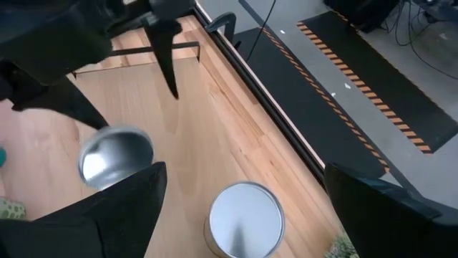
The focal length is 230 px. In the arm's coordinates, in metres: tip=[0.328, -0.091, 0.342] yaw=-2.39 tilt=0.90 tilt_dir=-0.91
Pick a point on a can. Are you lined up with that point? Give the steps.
Can: at (244, 226)
Spot straight below the gripper: (225, 215)
Error right in the image ≈ 0.017 m
Error up in the image ≈ -0.008 m
Image right, in the arm's axes = (cos(yaw), sin(yaw)) = (cos(-2.39), sin(-2.39)) = (-0.731, -0.683)
Image up, in the arm's axes = (-sin(yaw), cos(yaw)) = (0.683, -0.731)
Move = error right · image right + error up · image up = 0.017 · (-0.731, -0.683) + (-0.008) · (0.683, -0.731) = (-0.018, -0.006) m
Target = tip + move = (0.328, -0.091) + (-0.018, -0.006) = (0.310, -0.097) m
Distance to move = √((-0.018)² + (-0.006)²) = 0.019 m
Lined up (within 0.02 m)? 0.019 < 0.02, so yes
